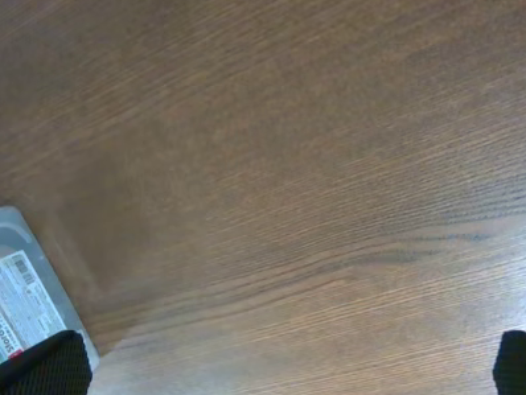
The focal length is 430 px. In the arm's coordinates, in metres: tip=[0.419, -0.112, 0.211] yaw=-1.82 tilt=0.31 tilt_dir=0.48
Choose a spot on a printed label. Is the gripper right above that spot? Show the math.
Printed label: at (9, 297)
Where the gripper would land: (353, 184)
Offset right in the image ≈ -0.249 m
Offset up in the image ≈ -0.086 m
Image right, in the arm's axes = (cos(yaw), sin(yaw)) = (cos(-1.82), sin(-1.82)) = (-0.247, -0.969)
Image up, in the arm's axes = (-sin(yaw), cos(yaw)) = (0.969, -0.247)
Move = offset right × image right + offset up × image up = -0.249 × (-0.247, -0.969) + (-0.086) × (0.969, -0.247) = (-0.022, 0.263) m
New position = tip + move = (0.419, -0.112) + (-0.022, 0.263) = (0.397, 0.151) m
Distance to move = √((-0.022)² + 0.263²) = 0.264 m
Lined up (within 0.02 m)? 0.264 ≥ 0.02, so no
